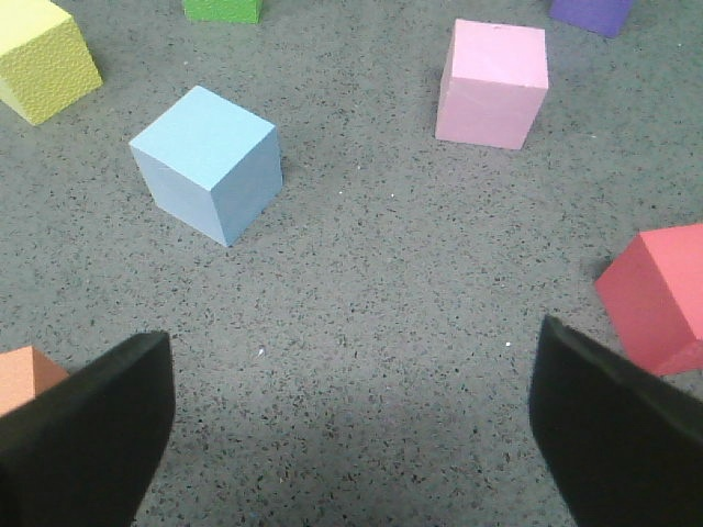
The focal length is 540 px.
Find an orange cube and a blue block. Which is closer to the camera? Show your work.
Orange cube: pixel (28, 372), depth ~ 23.4 cm
Blue block: pixel (209, 156), depth ~ 30.3 cm
Depths: 23.4 < 30.3
Closer: orange cube
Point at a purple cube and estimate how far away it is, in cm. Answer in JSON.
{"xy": [604, 17], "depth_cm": 45.6}
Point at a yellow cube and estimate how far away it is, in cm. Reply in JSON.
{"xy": [47, 68], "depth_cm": 37.1}
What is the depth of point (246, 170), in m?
0.315
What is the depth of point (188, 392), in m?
0.293
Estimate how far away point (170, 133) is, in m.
0.311
